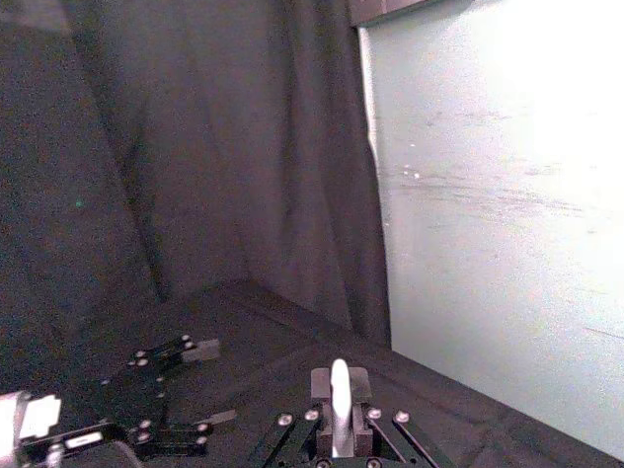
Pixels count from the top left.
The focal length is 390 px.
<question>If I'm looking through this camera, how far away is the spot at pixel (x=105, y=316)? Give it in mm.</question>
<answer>726 mm, roughly.</answer>
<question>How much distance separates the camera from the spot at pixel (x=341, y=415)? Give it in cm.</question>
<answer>13.6 cm from the camera.</answer>
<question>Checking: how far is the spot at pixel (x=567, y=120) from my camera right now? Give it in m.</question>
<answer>0.557 m.</answer>
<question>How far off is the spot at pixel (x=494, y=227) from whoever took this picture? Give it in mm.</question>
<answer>I'd say 687 mm.</answer>
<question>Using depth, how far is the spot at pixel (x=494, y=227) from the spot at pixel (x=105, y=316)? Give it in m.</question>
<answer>I'd say 0.732 m.</answer>
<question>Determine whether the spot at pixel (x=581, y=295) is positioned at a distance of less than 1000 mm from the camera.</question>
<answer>yep</answer>
